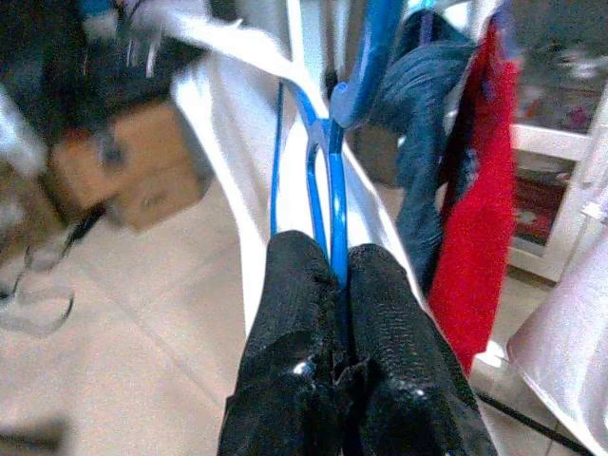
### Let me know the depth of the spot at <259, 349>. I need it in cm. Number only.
6.2

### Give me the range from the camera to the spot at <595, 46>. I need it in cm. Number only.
85.5

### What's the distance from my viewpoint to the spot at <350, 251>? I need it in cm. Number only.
8.9

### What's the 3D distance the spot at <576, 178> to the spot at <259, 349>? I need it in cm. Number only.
111.3

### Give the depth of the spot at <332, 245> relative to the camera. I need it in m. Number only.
0.086

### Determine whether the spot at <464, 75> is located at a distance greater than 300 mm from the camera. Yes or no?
yes

